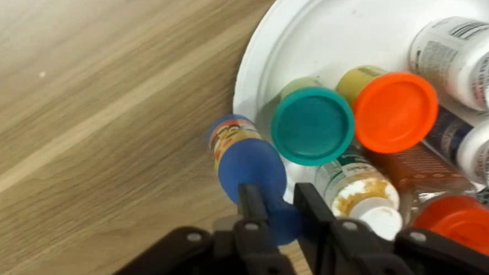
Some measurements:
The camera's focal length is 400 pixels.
Operator: I'm about to grab the teal lid. How wide is it (inches)?
Robot: 2.0 in.
Operator: Say the depth of the white plate. Use inches.
Robot: 10.8 in.
